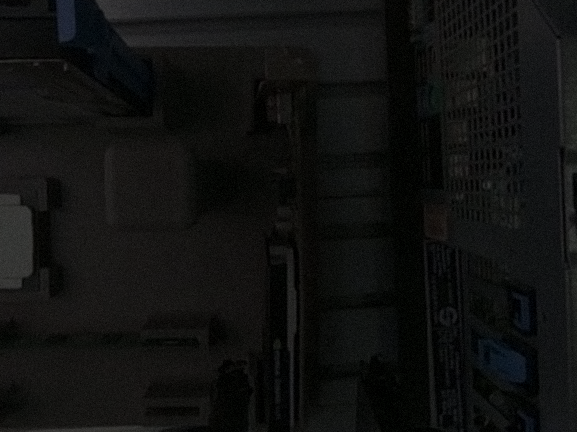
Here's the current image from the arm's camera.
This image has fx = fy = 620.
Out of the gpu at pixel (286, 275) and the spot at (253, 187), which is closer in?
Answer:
the gpu at pixel (286, 275)
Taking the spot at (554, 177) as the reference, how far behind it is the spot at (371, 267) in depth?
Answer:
16.6 cm
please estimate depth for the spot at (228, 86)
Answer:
33.4 cm
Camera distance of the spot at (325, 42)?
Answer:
34.1 cm
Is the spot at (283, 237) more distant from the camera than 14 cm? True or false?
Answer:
true
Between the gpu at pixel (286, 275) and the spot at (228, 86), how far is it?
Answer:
12.3 cm
